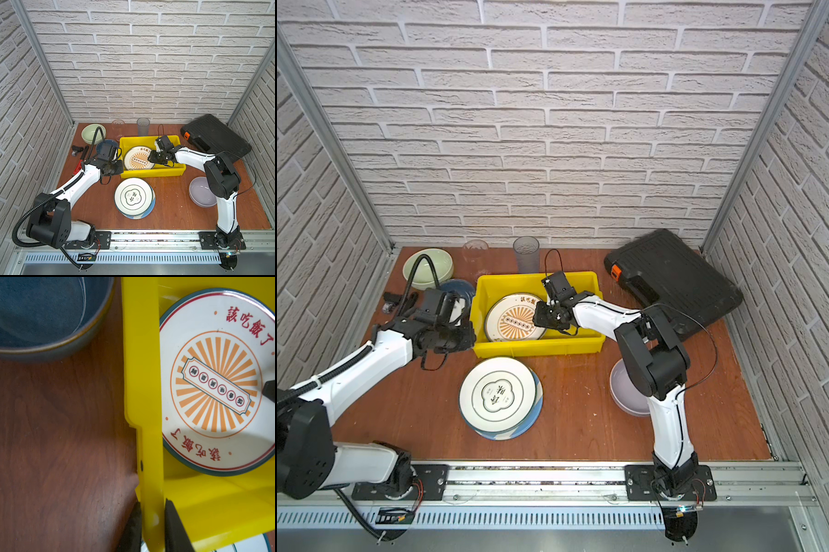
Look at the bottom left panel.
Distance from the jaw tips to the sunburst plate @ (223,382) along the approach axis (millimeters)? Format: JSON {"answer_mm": 141}
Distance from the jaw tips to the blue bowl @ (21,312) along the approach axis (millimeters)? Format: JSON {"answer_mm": 112}
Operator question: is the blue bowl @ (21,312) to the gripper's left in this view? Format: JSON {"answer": true}
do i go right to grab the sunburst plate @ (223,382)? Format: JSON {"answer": true}
